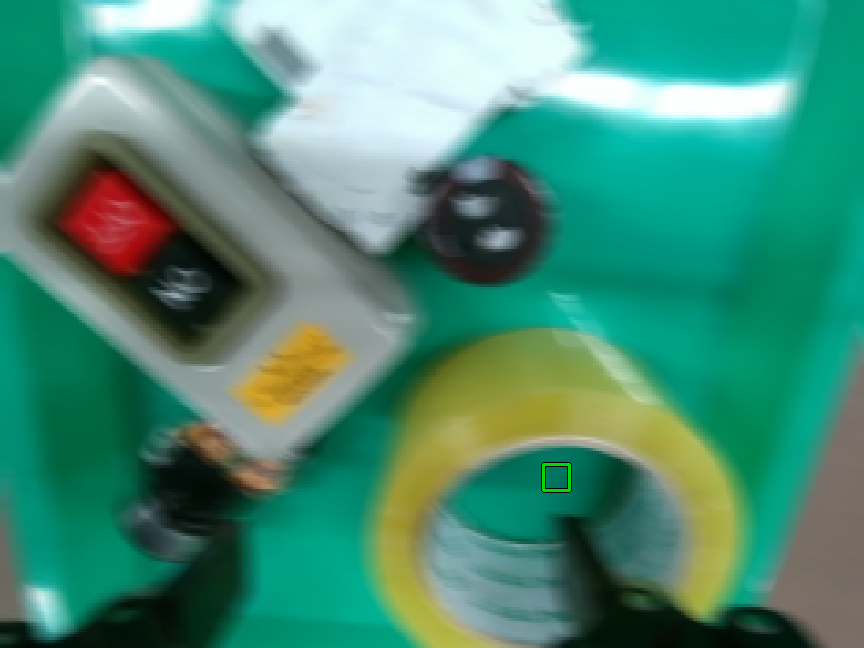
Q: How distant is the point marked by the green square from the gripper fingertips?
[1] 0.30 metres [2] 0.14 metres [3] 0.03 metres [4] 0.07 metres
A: 4
